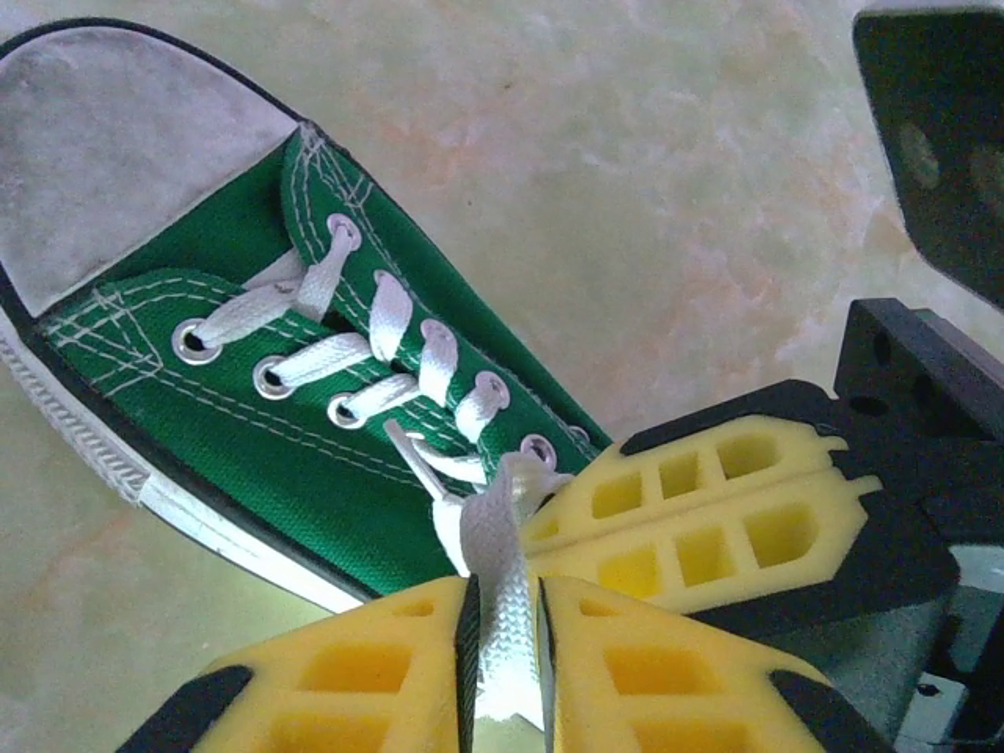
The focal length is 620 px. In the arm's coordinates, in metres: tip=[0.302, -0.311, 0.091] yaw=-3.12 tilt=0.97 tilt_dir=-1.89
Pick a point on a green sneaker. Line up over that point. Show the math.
Green sneaker: at (231, 322)
Spot straight below the gripper: (486, 571)
Error right in the image ≈ -0.046 m
Error up in the image ≈ 0.048 m
Image right, in the arm's axes = (cos(yaw), sin(yaw)) = (cos(-3.12), sin(-3.12)) = (-1.000, -0.022)
Image up, in the arm's axes = (-sin(yaw), cos(yaw)) = (0.022, -1.000)
Move = error right × image right + error up × image up = -0.046 × (-1.000, -0.022) + 0.048 × (0.022, -1.000) = (0.047, -0.047) m
Goal = tip + move = (0.302, -0.311) + (0.047, -0.047) = (0.349, -0.358) m
Distance to move = √(0.047² + (-0.047)²) = 0.066 m
Lined up before moving (within 0.02 m)? 0.066 ≥ 0.02, so no
